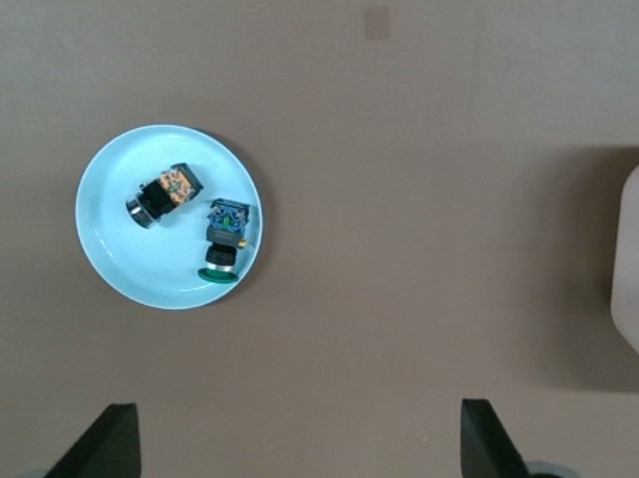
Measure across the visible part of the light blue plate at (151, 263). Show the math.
Actual span ≈ 18.2 cm
Edge pixels: (169, 125), (169, 308)
Span in the image = 308 − 125 = 183 px
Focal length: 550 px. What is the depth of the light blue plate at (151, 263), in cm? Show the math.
Distance from the camera = focal length × actual span / span in the image = 550 × 18.2 / 183 = 54.7 cm
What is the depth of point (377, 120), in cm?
52.5
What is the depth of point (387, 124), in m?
0.526
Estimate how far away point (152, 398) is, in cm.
58.7
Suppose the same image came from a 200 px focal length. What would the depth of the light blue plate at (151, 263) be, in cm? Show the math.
Distance from the camera = focal length × actual span / span in the image = 200 × 18.2 / 183 = 19.9 cm
